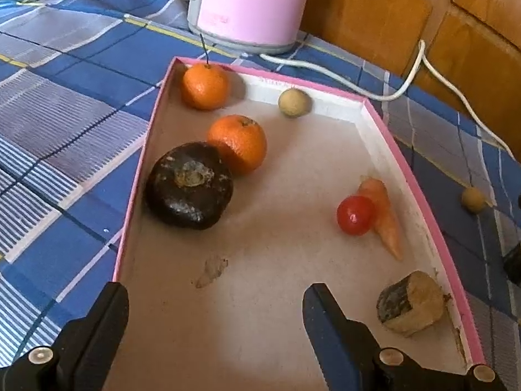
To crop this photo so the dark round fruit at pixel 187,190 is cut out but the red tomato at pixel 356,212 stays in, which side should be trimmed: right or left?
left
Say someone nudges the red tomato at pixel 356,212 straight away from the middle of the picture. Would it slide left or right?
right
